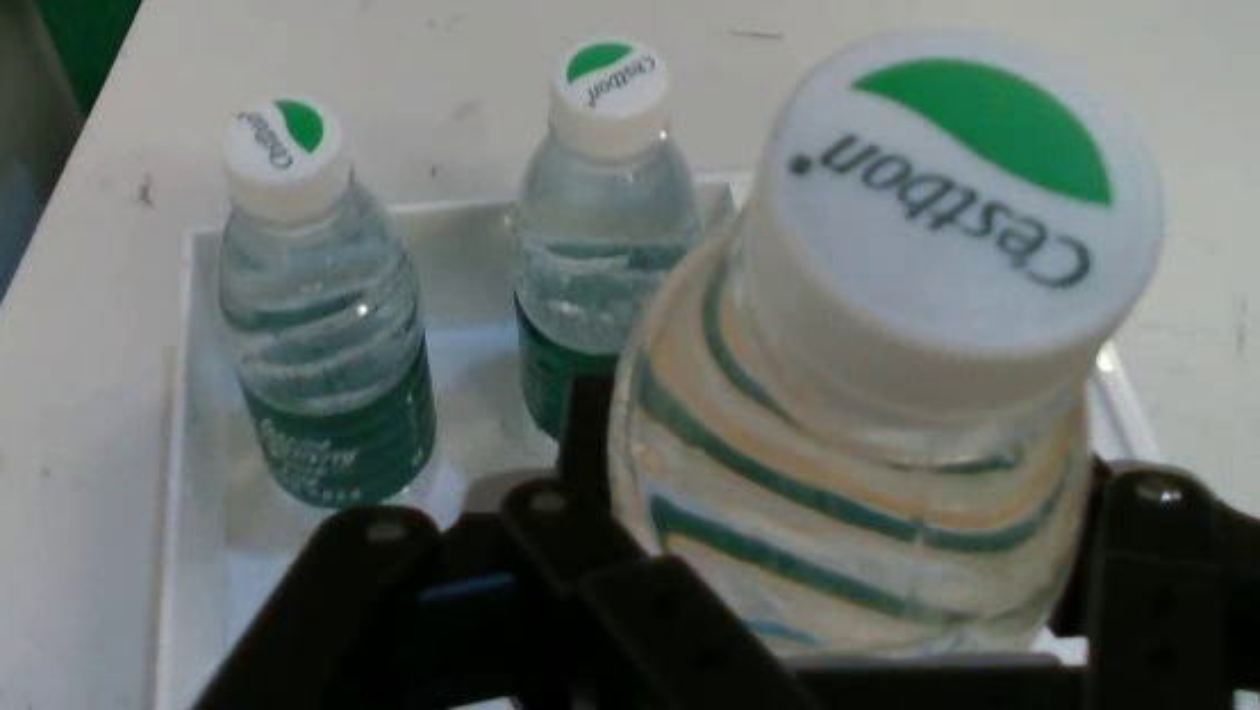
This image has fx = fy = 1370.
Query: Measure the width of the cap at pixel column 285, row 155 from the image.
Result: 2.9 centimeters
